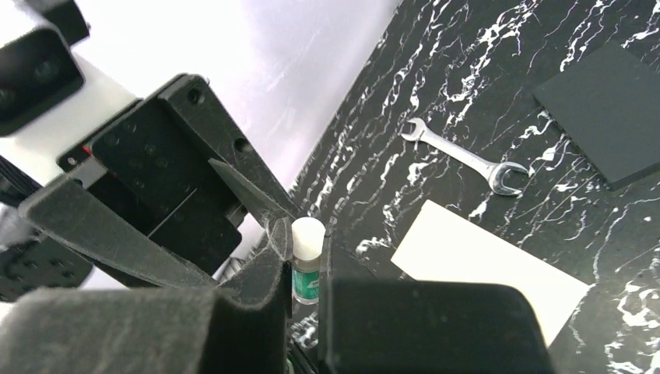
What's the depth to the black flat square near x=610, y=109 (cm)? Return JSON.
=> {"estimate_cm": 38.0}
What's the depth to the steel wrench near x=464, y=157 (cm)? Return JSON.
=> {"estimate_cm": 49.7}
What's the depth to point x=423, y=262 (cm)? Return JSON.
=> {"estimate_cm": 48.4}
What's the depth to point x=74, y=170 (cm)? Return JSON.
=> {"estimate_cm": 15.0}
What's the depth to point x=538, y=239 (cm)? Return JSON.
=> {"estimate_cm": 40.3}
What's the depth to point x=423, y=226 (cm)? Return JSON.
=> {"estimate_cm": 50.3}
